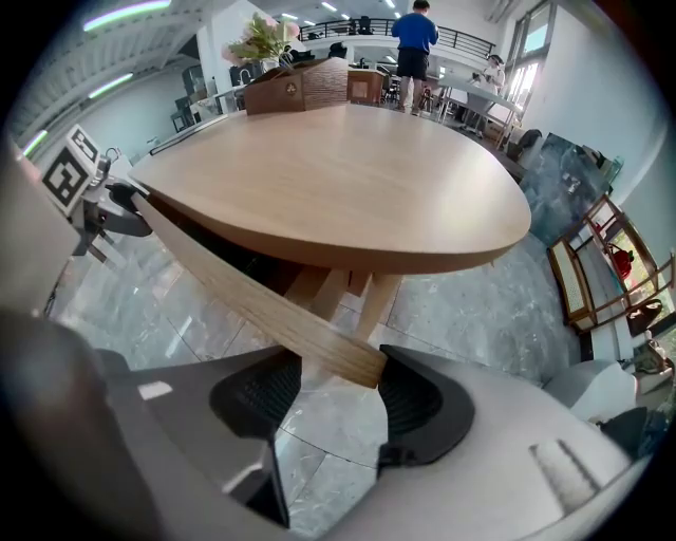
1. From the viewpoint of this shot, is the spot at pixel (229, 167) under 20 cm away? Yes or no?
Yes
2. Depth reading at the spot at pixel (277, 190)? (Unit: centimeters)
6.6 cm
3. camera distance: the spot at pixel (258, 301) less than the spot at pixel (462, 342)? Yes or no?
Yes
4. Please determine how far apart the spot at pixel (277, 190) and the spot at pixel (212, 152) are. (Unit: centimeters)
12.7 cm
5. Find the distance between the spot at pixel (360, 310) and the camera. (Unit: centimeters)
48.7 cm
